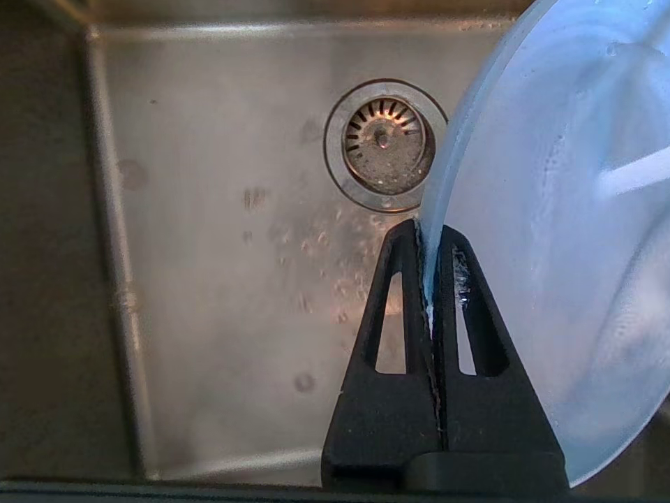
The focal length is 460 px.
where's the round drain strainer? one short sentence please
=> it's in the bottom of the metal sink.
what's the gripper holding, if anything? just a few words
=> the rim of a translucent bluish dish
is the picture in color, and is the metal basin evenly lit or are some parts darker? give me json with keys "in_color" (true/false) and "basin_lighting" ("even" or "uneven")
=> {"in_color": true, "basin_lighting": "uneven"}
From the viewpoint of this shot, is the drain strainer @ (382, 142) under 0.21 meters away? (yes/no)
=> no
